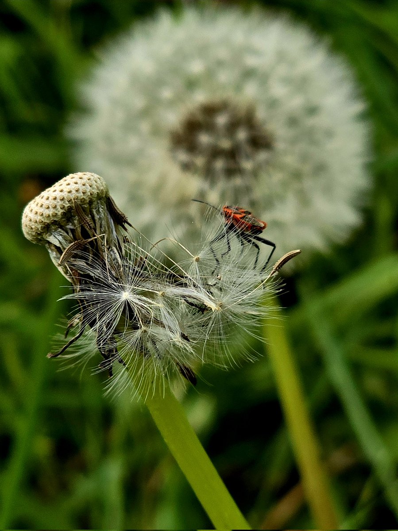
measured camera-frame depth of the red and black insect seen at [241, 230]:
11.8 cm
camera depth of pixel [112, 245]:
10.9 cm
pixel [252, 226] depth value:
11.8 cm
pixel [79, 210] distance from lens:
10.6 cm
